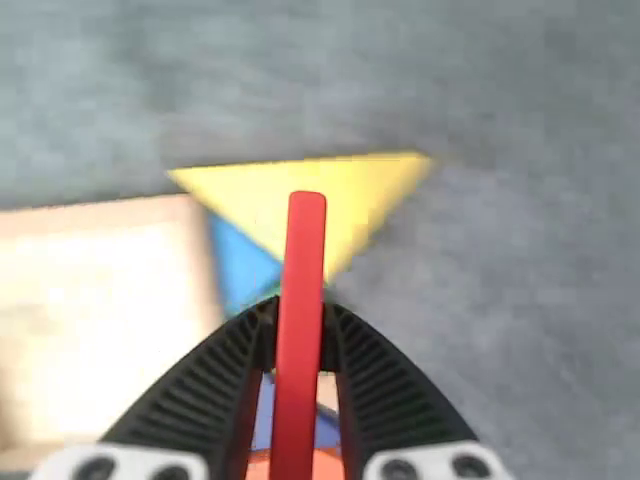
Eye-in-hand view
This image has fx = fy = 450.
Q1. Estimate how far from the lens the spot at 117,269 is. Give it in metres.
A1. 0.187 metres

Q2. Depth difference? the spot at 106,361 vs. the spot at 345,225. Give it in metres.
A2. 0.029 metres

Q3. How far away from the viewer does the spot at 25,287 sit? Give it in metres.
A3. 0.197 metres

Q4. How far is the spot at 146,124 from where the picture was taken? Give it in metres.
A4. 0.180 metres

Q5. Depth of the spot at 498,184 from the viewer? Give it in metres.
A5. 0.173 metres

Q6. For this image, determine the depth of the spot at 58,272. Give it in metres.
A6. 0.191 metres

